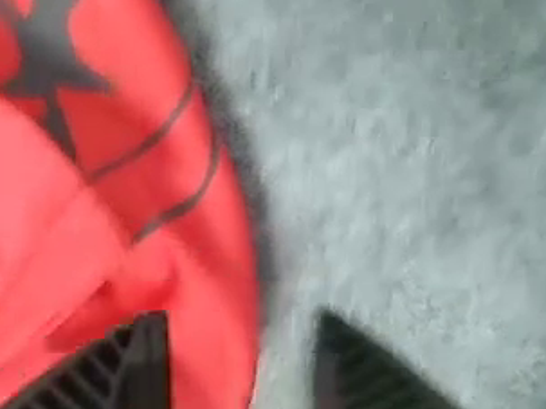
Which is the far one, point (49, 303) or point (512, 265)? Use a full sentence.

Checking point (49, 303) against point (512, 265), the farther from the camera turns out to be point (512, 265).

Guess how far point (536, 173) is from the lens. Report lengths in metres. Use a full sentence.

The camera sees point (536, 173) at a depth of 0.235 m.

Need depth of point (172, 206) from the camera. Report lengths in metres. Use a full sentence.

Measured from the camera, point (172, 206) is 0.213 m away.

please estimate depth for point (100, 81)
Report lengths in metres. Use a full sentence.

Point (100, 81) sits 0.212 m from the camera.

